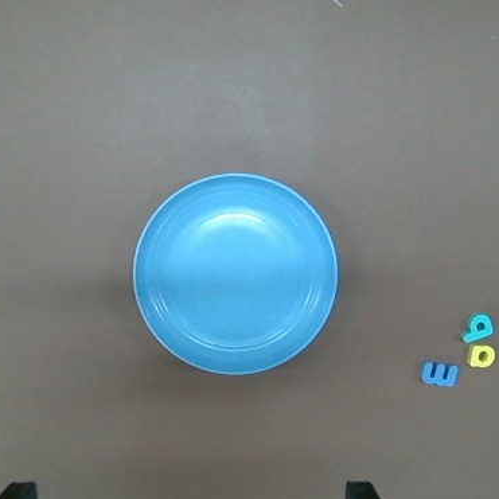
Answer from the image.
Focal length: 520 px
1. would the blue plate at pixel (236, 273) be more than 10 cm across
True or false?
True
